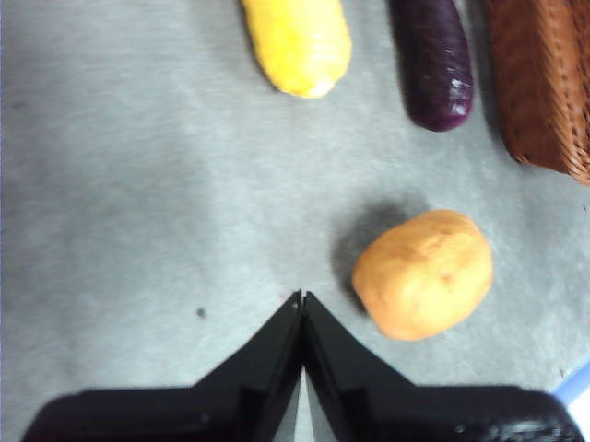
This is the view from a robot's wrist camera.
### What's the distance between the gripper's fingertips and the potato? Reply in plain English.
About 3.6 in straight-line.

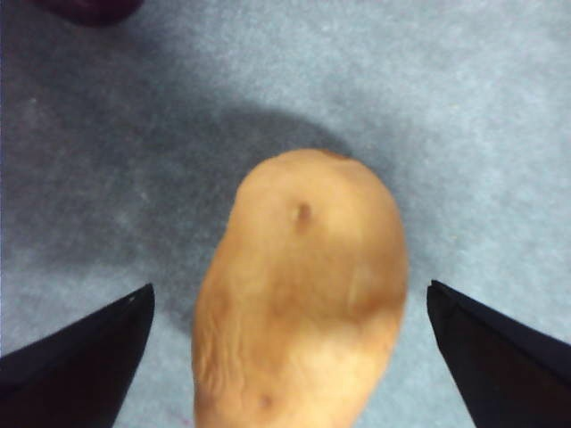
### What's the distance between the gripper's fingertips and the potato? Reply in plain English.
About 1.4 in straight-line.

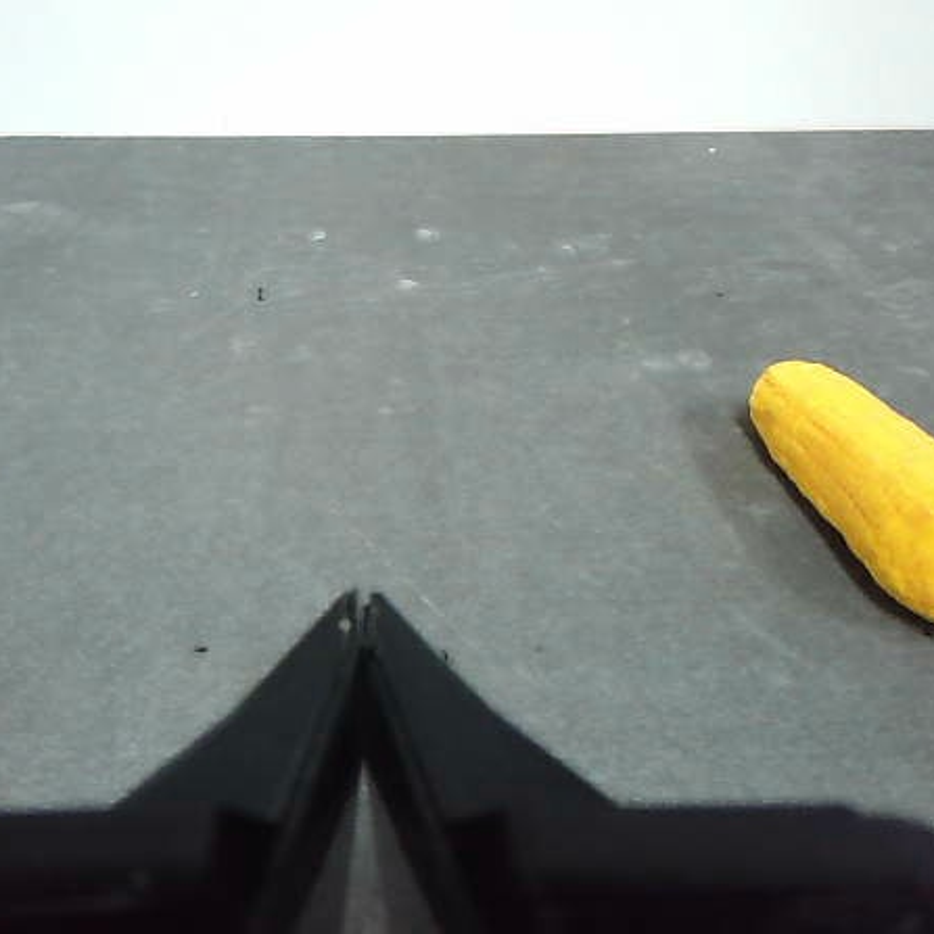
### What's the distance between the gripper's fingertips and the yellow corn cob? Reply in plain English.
About 9.0 in straight-line.

